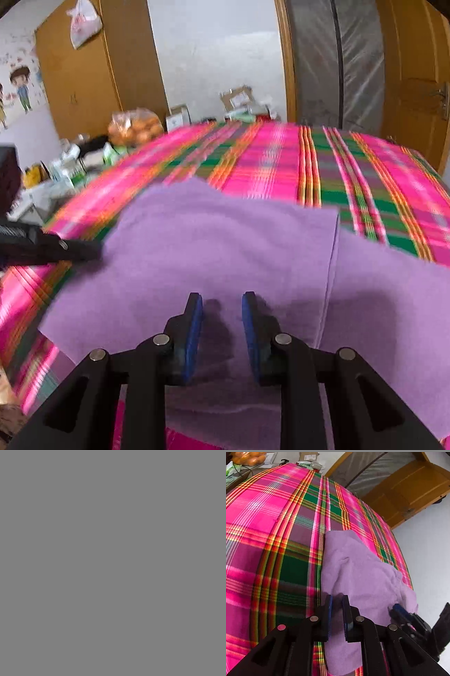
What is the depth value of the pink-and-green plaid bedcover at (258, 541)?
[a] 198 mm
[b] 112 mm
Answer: [b] 112 mm
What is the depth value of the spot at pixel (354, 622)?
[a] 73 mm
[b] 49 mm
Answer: [a] 73 mm
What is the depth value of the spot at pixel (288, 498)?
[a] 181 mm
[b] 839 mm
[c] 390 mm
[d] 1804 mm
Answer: [a] 181 mm
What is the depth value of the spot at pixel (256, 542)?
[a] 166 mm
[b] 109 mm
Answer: [b] 109 mm
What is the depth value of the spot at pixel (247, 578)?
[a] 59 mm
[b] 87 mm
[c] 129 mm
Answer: [b] 87 mm
